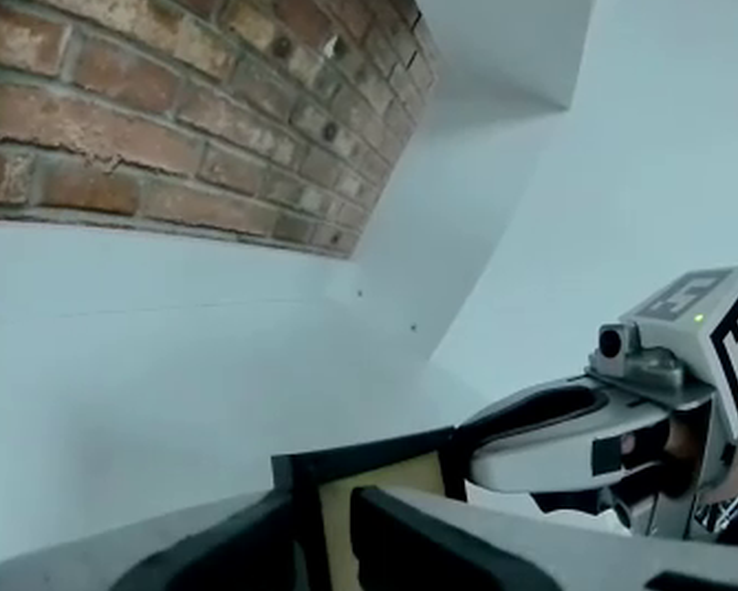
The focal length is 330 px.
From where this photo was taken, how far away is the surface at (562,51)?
It's about 15.0 inches away.
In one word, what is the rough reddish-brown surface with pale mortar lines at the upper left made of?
Brick
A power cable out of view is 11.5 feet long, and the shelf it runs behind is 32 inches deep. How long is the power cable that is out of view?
The power cable is 11.5 feet long.
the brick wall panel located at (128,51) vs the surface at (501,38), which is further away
The surface at (501,38), it's more distant.
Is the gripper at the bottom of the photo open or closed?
Partly open, with a gap between its fingers.
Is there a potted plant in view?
No, there isn't one.
